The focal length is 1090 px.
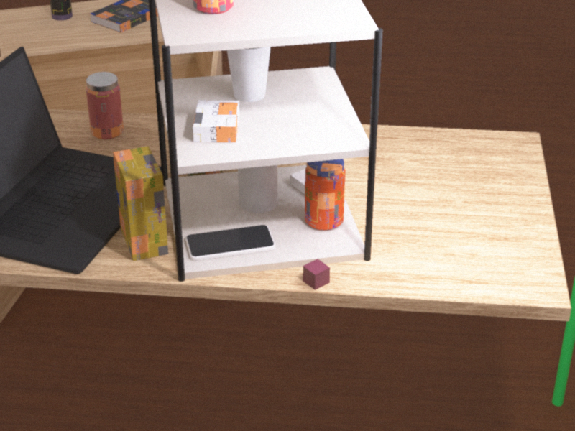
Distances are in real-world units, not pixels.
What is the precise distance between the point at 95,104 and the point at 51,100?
109.4cm

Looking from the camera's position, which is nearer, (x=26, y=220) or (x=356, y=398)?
(x=26, y=220)

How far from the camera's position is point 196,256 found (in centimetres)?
185.0

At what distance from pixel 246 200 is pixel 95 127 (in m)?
0.421

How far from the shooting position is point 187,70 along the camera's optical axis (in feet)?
11.086

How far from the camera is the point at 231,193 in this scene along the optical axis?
6.656ft

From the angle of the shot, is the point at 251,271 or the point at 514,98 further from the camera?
the point at 514,98

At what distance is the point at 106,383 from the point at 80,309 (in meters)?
0.336

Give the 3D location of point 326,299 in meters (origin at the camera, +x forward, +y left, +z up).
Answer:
(1.812, -0.065, -0.140)

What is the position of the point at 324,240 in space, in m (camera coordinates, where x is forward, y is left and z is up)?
(1.904, -0.064, -0.043)

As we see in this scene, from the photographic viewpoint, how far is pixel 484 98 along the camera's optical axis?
13.954 ft

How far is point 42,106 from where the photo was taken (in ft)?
6.958

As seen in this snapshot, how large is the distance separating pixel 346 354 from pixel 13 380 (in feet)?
2.949

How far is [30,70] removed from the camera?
2093 mm

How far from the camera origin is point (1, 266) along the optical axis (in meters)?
1.863

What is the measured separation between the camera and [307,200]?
6.264ft

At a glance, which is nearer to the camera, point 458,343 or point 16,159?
point 16,159

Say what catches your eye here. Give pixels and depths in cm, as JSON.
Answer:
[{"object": "cup", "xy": [249, 72], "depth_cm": 185.2}, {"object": "mug", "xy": [258, 188], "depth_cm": 194.5}]
